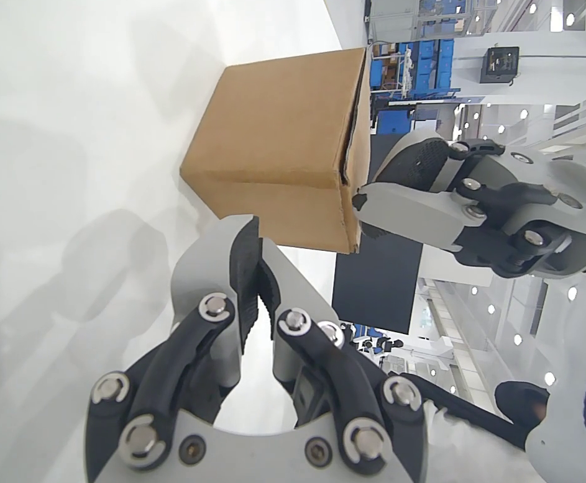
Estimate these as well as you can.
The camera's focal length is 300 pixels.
Distance of the point at (12, 112) from the lens?
The point at (12, 112) sits about 8.2 cm away.
Find the distance between the point at (503, 15) and the camera.
Maybe 618.0 cm.
In this picture, how far from the camera is the point at (115, 153)?
12.2 cm or so.
i need the depth for the point at (82, 203)
Somewhere near 10.8 cm.
The point at (573, 121) is how far from the camera?
Its depth is about 685.4 cm.
What is the depth value of the point at (422, 89)?
It's roughly 660.4 cm from the lens.
How far away does the point at (41, 51) sit from the point where this was shot?
Somewhere near 8.9 cm.
